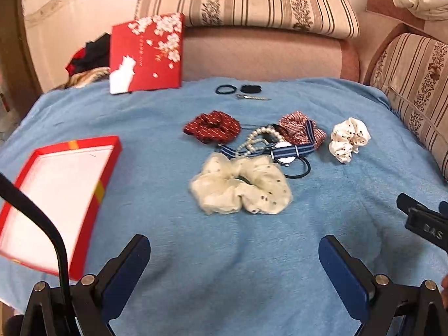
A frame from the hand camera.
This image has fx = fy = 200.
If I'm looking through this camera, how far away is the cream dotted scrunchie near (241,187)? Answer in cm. approximately 24.5 cm
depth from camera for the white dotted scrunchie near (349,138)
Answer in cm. approximately 30.2 cm
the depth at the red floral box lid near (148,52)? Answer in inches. approximately 18.0 in
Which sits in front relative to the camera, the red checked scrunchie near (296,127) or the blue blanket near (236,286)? the blue blanket
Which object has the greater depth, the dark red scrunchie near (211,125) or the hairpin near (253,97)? the hairpin
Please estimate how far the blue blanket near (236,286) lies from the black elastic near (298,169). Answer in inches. approximately 8.2 in
